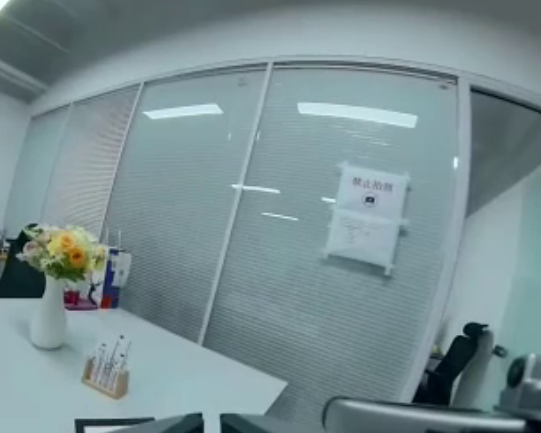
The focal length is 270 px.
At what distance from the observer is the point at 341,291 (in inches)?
49.37

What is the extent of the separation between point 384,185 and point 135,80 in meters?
2.145

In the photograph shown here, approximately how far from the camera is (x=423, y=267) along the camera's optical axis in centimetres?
118.9

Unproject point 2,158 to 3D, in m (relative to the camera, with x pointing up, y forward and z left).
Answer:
(1.032, 2.607, 3.540)

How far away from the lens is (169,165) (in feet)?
5.796

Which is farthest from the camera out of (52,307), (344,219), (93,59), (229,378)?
(93,59)

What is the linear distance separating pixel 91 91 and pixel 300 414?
133.28 inches

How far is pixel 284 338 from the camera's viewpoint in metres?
1.258

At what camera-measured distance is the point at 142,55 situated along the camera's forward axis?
7.404 feet

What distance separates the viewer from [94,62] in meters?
2.569

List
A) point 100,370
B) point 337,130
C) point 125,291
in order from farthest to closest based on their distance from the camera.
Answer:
point 125,291 > point 337,130 > point 100,370

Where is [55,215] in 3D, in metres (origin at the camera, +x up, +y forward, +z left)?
(0.108, 2.143, 2.086)

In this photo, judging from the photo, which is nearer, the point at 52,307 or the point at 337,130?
the point at 52,307

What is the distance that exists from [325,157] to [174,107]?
1.181m

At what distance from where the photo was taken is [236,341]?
51.83 inches

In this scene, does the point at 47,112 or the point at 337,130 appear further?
the point at 47,112

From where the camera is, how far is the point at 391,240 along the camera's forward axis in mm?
1259

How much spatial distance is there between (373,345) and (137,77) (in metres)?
2.697

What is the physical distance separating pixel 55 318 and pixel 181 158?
1398 millimetres

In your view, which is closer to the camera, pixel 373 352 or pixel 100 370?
pixel 100 370

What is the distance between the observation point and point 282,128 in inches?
61.99

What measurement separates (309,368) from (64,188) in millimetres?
2643

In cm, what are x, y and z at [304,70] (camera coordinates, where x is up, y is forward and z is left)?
(90.3, 165.1, -22.7)
